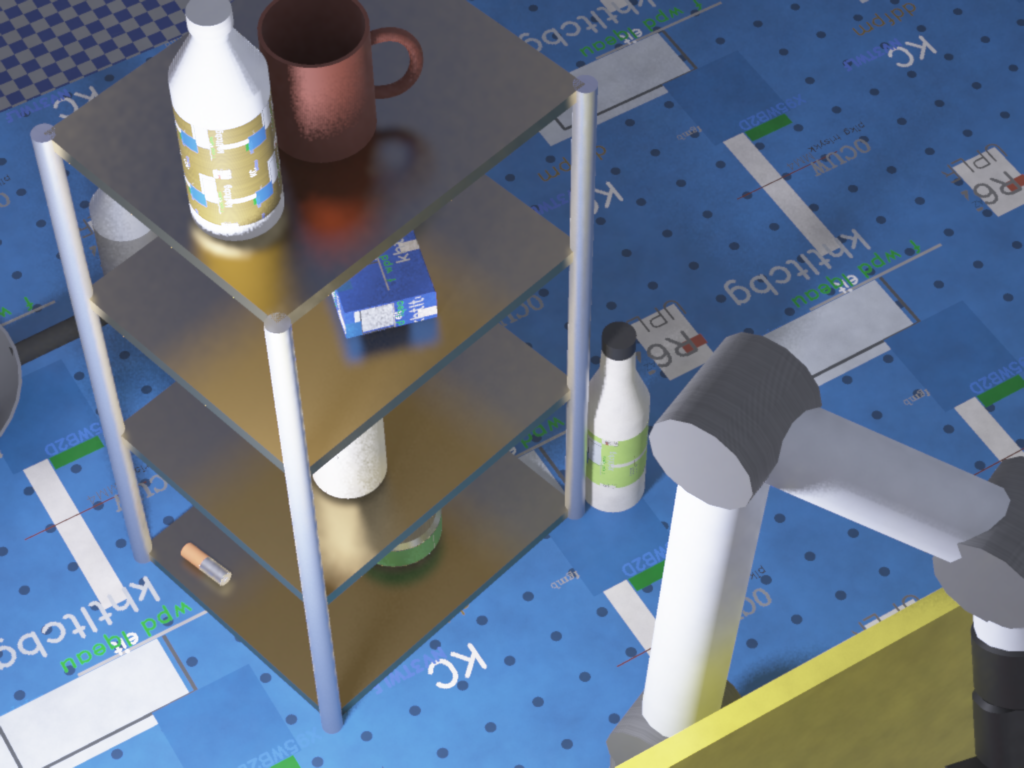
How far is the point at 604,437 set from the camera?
2.197m

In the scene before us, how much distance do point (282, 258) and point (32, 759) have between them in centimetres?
63.7

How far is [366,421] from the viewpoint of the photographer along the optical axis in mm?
1880

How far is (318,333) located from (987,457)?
724 millimetres

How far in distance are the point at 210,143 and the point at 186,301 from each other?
309 millimetres

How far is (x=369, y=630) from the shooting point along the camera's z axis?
2204 millimetres

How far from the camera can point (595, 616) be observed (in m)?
2.226

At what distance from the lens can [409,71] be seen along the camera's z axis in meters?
1.777

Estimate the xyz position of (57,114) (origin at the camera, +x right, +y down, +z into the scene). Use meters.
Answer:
(-0.474, -0.281, 2.587)

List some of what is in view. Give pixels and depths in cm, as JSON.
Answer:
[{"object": "bottle", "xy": [617, 424], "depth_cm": 217.8}, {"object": "mug", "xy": [333, 91], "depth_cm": 172.7}]

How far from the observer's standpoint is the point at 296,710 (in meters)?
2.171

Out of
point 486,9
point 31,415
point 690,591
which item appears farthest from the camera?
point 486,9

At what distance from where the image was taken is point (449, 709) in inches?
85.47

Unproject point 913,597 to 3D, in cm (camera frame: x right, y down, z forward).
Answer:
(36.2, 19.2, 223.5)

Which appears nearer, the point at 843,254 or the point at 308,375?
the point at 308,375

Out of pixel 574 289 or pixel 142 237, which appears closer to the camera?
pixel 574 289

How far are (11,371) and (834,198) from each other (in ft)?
2.742

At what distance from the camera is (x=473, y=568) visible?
224.1cm
